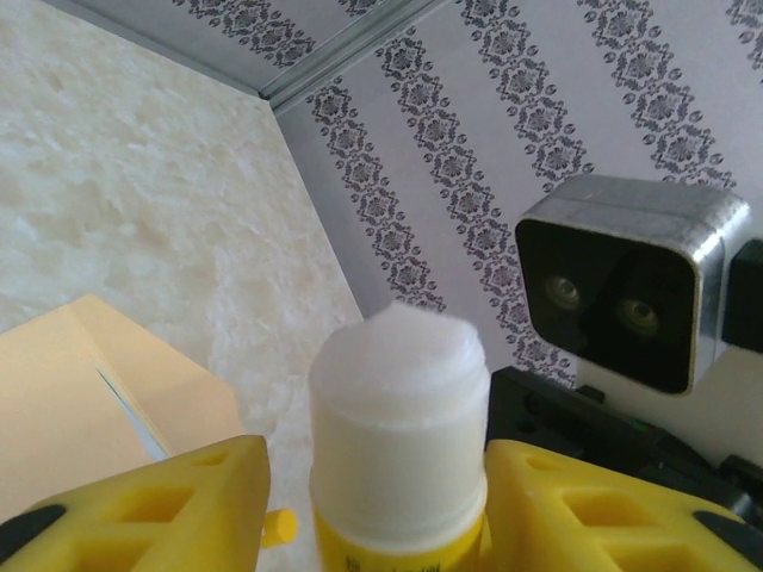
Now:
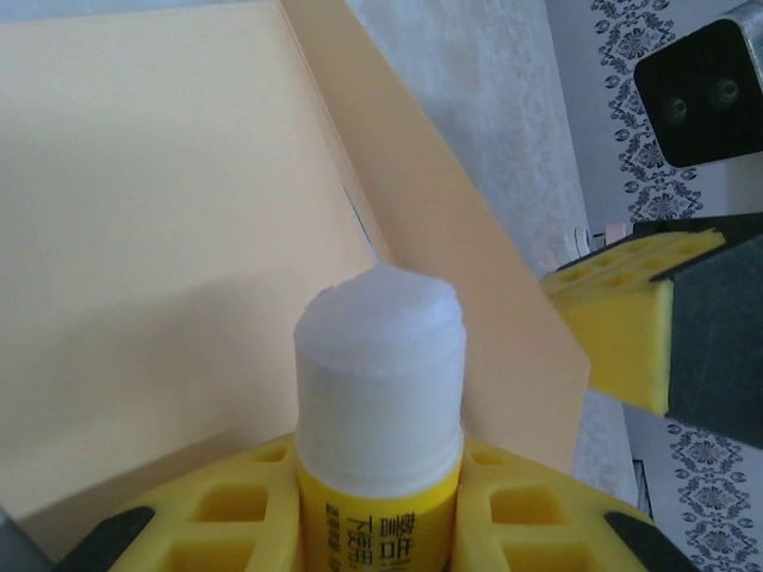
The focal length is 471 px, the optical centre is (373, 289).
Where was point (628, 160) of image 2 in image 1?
[393, 282]
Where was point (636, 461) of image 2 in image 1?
hidden
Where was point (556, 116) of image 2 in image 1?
[318, 268]
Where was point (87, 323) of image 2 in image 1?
out of view
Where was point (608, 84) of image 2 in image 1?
[368, 232]
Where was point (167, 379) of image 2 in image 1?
out of view
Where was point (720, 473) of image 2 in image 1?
hidden
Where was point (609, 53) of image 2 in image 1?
[362, 214]
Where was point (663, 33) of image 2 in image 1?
[390, 199]
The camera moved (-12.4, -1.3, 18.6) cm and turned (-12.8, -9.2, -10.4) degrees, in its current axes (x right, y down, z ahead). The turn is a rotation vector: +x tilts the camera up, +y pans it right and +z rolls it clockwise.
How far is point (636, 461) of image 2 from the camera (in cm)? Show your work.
In image 1: hidden, so can't triangulate
Depth by eye ≈ 59.7 cm
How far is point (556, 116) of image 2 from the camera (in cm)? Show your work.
In image 1: (318, 268)
Lens distortion: small
With the camera's turn undone = (318, 268) rotated by (12.8, 9.2, 10.4) degrees = (408, 157)
Disparity in x = 408 - 556 = -148 px
Pixels from centre = 408 - 373 = 35 px
Depth = (focal length * move right - pixels from centre * move ahead) / disparity = (471 * (-12.4) - 35 * 18.6) / (-148) = (-5840.4 - 651) / (-148) = -6491.4 / (-148) = 43.9 cm
